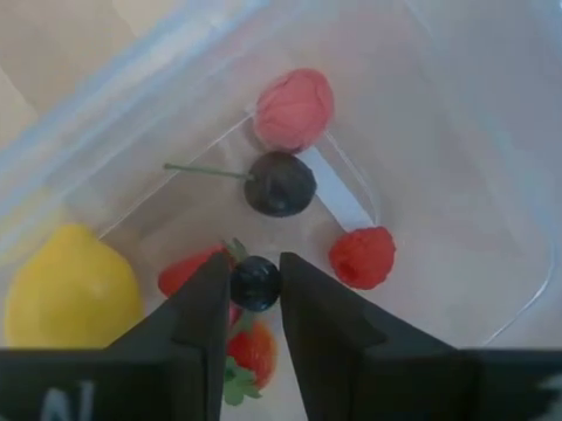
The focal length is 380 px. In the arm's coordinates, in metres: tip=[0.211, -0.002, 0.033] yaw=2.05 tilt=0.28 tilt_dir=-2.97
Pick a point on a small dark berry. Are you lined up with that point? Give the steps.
Small dark berry: at (255, 281)
Where the gripper would land: (263, 277)
Gap right in the picture ≈ -0.003 m
Gap up in the picture ≈ 0.000 m
Picture right, in the arm's axes = (cos(yaw), sin(yaw)) = (cos(2.05), sin(2.05)) = (-0.461, 0.887)
Picture up, in the arm's axes = (-sin(yaw), cos(yaw)) = (-0.887, -0.461)
Move = gap right * picture right + gap up * picture up = -0.003 * (-0.461, 0.887) + 0.000 * (-0.887, -0.461) = (0.001, -0.003) m
Goal = tip + move = (0.211, -0.002) + (0.001, -0.003) = (0.212, -0.005) m
Distance to move = sqrt(0.001^2 + (-0.003)^2) = 0.003 m
Lined up (within 0.02 m)? 0.003 < 0.02, so yes
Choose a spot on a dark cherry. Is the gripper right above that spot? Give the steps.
Dark cherry: at (280, 185)
Where the gripper would land: (263, 277)
Gap right in the picture ≈ 0.010 m
Gap up in the picture ≈ 0.026 m
Picture right, in the arm's axes = (cos(yaw), sin(yaw)) = (cos(2.05), sin(2.05)) = (-0.461, 0.887)
Picture up, in the arm's axes = (-sin(yaw), cos(yaw)) = (-0.887, -0.461)
Move = gap right * picture right + gap up * picture up = 0.010 * (-0.461, 0.887) + 0.026 * (-0.887, -0.461) = (-0.028, -0.003) m
Goal = tip + move = (0.211, -0.002) + (-0.028, -0.003) = (0.183, -0.005) m
Distance to move = sqrt((-0.028)^2 + (-0.003)^2) = 0.028 m
Lined up (within 0.02 m)? 0.028 >= 0.02, so no
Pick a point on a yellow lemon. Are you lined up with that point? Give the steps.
Yellow lemon: at (73, 291)
Where the gripper would land: (263, 277)
Gap right in the picture ≈ -0.056 m
Gap up in the picture ≈ -0.006 m
Picture right, in the arm's axes = (cos(yaw), sin(yaw)) = (cos(2.05), sin(2.05)) = (-0.461, 0.887)
Picture up, in the arm's axes = (-sin(yaw), cos(yaw)) = (-0.887, -0.461)
Move = gap right * picture right + gap up * picture up = -0.056 * (-0.461, 0.887) + (-0.006) * (-0.887, -0.461) = (0.031, -0.047) m
Goal = tip + move = (0.211, -0.002) + (0.031, -0.047) = (0.242, -0.049) m
Distance to move = sqrt(0.031^2 + (-0.047)^2) = 0.056 m
Lined up (within 0.02 m)? 0.056 >= 0.02, so no
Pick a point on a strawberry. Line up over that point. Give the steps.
Strawberry: at (248, 350)
Where the gripper would land: (263, 277)
Gap right in the picture ≈ -0.001 m
Gap up in the picture ≈ -0.034 m
Picture right, in the arm's axes = (cos(yaw), sin(yaw)) = (cos(2.05), sin(2.05)) = (-0.461, 0.887)
Picture up, in the arm's axes = (-sin(yaw), cos(yaw)) = (-0.887, -0.461)
Move = gap right * picture right + gap up * picture up = -0.001 * (-0.461, 0.887) + (-0.034) * (-0.887, -0.461) = (0.031, 0.015) m
Goal = tip + move = (0.211, -0.002) + (0.031, 0.015) = (0.242, 0.013) m
Distance to move = sqrt(0.031^2 + 0.015^2) = 0.034 m
Lined up before moving (within 0.02 m)? 0.034 >= 0.02, so no
